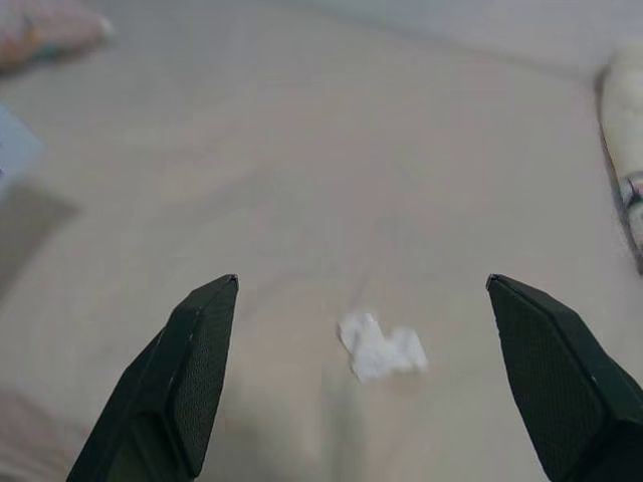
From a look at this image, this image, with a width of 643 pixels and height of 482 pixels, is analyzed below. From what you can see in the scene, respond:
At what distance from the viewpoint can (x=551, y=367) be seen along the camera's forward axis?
7.9 centimetres

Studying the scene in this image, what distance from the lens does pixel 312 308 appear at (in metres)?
0.346

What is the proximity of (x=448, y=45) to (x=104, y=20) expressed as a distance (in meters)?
0.633

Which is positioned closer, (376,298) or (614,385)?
(614,385)

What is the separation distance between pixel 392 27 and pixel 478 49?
0.593 feet

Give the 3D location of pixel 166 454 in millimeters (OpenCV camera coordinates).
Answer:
(-26, 36, 69)

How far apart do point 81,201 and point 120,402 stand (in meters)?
0.414

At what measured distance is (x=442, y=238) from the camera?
425mm

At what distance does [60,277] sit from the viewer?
35.0 cm

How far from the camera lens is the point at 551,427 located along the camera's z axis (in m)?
0.077

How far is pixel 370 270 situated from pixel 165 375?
322mm

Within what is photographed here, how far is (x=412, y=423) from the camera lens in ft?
0.930

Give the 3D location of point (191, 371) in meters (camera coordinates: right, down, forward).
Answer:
(-0.024, 0.024, 0.074)

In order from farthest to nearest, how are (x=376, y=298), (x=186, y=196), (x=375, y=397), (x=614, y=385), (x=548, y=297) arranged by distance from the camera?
(x=186, y=196)
(x=376, y=298)
(x=375, y=397)
(x=548, y=297)
(x=614, y=385)

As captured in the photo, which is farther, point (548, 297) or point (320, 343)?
point (320, 343)

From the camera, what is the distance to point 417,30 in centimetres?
83.8

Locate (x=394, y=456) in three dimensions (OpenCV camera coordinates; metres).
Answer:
(0.047, 0.142, 0.268)

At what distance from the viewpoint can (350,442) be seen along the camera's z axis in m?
0.273

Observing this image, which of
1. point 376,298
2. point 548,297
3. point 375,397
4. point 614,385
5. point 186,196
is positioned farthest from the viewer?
point 186,196

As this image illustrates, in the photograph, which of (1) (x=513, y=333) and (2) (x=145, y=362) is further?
(1) (x=513, y=333)

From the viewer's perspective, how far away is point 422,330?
1.103ft

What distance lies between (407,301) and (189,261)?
0.648 feet

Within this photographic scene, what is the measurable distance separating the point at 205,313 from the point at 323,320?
0.260 meters
